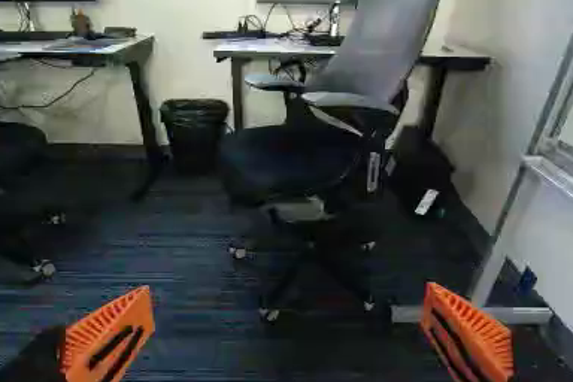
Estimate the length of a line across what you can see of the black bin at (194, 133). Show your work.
Real span ~ 42.6 cm
Opposite edges: (194, 100), (194, 173)
Span in pixels = 173 - 100 = 73 px
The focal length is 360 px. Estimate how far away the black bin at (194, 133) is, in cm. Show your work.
Depth = focal length * real span / span in pixels = 360 * 42.6 / 73 = 210.1 cm
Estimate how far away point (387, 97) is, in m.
0.989
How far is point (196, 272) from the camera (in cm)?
143.9
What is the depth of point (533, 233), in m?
1.305
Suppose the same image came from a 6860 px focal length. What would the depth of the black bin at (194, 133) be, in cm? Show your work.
Depth = focal length * real span / span in pixels = 6860 * 42.6 / 73 = 4003.2 cm
